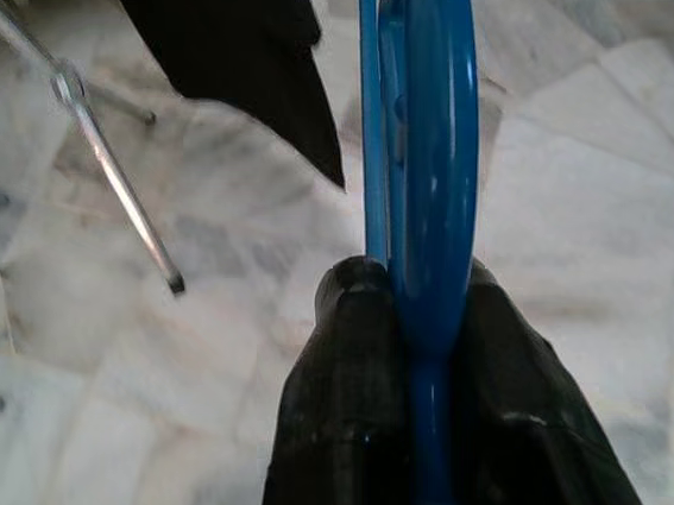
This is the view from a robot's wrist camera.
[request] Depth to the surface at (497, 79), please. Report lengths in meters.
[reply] 1.003m
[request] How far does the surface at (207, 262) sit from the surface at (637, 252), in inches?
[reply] 29.4in
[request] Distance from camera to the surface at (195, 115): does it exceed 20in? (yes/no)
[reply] yes
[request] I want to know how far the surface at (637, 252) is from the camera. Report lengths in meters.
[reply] 0.808m
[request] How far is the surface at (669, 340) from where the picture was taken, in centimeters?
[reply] 74.0cm
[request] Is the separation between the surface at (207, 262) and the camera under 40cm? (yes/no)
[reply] no
